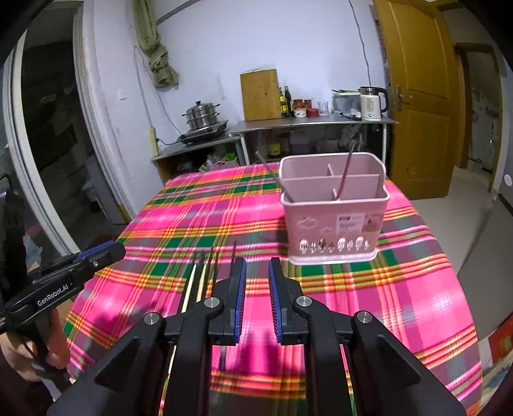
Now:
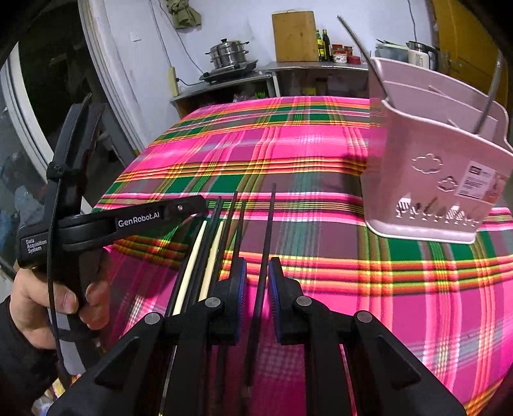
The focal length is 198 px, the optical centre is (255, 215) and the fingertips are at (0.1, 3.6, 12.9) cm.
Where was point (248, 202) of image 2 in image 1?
[220, 252]
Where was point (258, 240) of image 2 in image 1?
[226, 273]
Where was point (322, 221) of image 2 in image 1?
[261, 260]
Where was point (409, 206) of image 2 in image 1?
[308, 246]
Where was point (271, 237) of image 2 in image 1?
[233, 272]
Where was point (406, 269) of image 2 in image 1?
[311, 281]
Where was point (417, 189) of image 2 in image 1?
[308, 237]
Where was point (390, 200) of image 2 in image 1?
[294, 244]
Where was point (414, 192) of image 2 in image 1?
[306, 239]
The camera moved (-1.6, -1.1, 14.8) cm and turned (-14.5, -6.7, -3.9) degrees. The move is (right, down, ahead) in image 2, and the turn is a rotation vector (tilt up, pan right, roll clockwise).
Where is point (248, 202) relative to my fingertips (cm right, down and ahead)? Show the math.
In image 1: (220, 252)
Lens distortion: small
Without the rotation = (220, 252) rotated by (14.5, 6.7, 3.9) degrees = (243, 200)
Shift in x = 243 - 248 = -5 px, too small to triangulate
Depth: about 21.6 cm
Right of the camera = (x - centre x) * depth / focal length = (248 - 255) * 21.6 / 198 = -0.8 cm
Down from the camera = (y - centre y) * depth / focal length = (202 - 215) * 21.6 / 198 = -1.4 cm
Offset = (right, down, depth) - fingertips = (-0.8, -1.4, 21.6) - (0.1, 3.6, 12.9) = (-0.9, -5.0, 8.7) cm
Is that point where the fingertips would close? no
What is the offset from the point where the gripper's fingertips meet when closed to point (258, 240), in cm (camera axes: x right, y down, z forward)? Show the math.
In image 1: (226, 273)
Lens distortion: too large to triangulate
Depth: about 18.0 cm
Right of the camera = (x - centre x) * depth / focal length = (258 - 255) * 18.0 / 198 = 0.3 cm
Down from the camera = (y - centre y) * depth / focal length = (240 - 215) * 18.0 / 198 = 2.3 cm
Offset = (right, down, depth) - fingertips = (0.3, 2.3, 18.0) - (0.1, 3.6, 12.9) = (0.2, -1.3, 5.1) cm
Is that point where the fingertips would close? no
